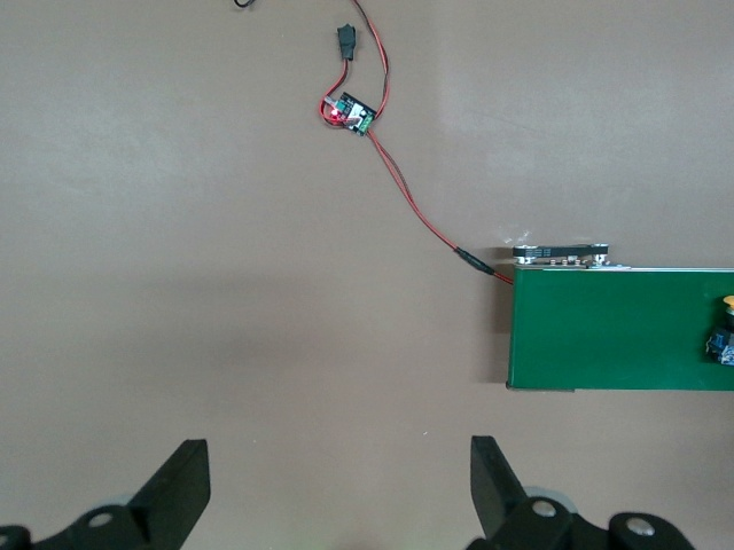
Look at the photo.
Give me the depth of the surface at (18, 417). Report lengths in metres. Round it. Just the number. 0.66
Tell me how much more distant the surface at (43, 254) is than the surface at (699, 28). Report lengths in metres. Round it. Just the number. 0.09
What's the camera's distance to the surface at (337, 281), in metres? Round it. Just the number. 0.60
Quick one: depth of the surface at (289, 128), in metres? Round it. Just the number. 0.57
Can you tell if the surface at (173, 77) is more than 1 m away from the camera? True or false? False
